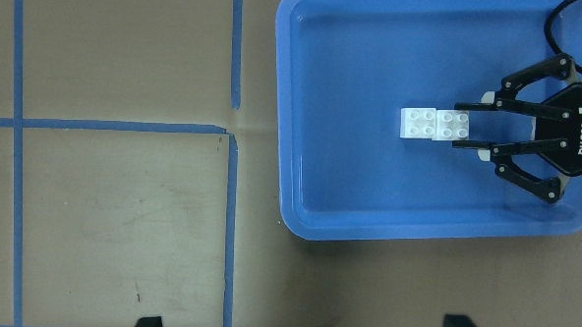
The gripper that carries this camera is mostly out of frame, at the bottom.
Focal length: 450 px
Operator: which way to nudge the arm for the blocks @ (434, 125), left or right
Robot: right
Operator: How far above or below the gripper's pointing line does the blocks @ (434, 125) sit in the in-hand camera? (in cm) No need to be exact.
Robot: up: 6
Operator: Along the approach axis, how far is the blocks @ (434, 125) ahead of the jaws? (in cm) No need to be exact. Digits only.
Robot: 33
